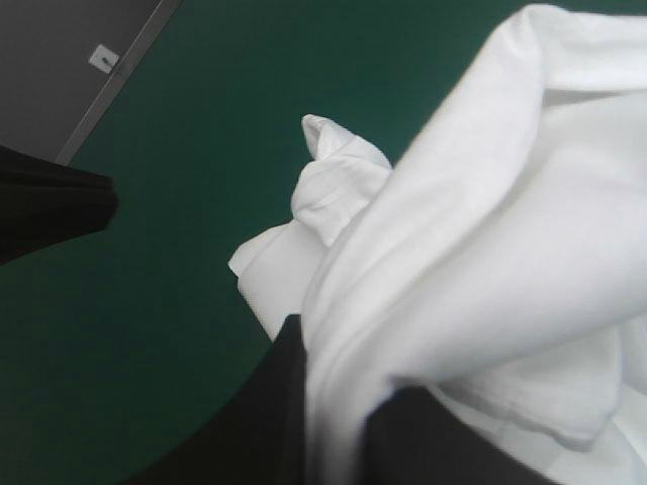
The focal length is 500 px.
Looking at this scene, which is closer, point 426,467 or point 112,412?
point 426,467

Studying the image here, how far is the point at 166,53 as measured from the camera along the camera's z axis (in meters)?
0.616

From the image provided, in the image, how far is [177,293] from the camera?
45.0 cm

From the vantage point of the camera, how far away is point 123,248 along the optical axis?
520 millimetres

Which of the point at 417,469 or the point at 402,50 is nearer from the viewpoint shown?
the point at 417,469

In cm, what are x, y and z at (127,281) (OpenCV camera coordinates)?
(-19.2, 6.2, 49.6)

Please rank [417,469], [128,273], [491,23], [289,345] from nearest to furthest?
[417,469] < [289,345] < [491,23] < [128,273]

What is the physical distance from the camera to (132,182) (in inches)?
21.84

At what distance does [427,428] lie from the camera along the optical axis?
0.073m

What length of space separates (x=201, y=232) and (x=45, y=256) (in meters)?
0.261

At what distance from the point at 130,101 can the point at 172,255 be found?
0.251 metres

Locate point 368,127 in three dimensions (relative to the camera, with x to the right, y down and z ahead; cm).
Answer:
(3.6, -7.2, 39.5)

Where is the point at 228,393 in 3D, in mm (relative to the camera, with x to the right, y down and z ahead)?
(-71, 133, 380)

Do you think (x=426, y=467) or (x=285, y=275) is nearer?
(x=426, y=467)

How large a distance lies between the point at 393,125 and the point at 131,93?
39.3 centimetres

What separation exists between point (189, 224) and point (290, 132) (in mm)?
132

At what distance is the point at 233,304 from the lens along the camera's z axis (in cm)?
40.9

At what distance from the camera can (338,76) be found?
1.428 feet

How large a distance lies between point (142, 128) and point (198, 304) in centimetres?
25.8

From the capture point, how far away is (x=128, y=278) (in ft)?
1.630

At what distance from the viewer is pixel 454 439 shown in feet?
0.229

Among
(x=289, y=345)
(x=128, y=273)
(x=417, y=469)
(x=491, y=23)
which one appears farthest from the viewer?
(x=128, y=273)

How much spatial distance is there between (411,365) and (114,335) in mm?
455
